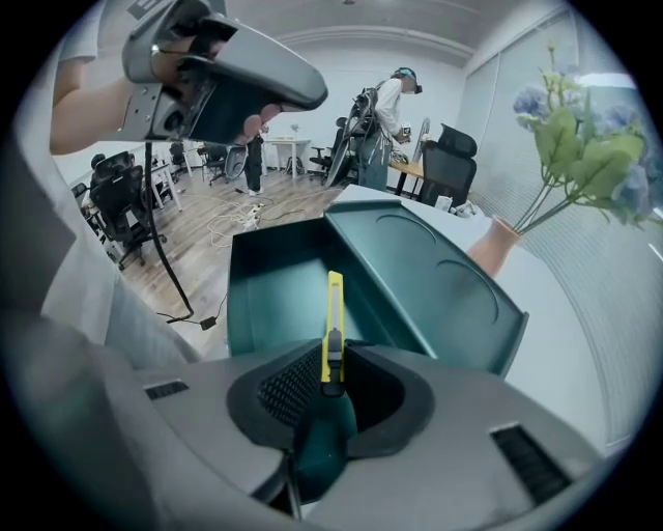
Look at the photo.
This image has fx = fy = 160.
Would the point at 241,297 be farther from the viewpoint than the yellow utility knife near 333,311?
Yes.
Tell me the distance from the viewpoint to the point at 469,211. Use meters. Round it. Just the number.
0.89
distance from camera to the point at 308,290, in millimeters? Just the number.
189
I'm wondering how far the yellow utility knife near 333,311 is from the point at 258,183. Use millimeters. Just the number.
2784
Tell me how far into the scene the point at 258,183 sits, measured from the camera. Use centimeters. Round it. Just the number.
224
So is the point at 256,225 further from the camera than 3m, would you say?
No.
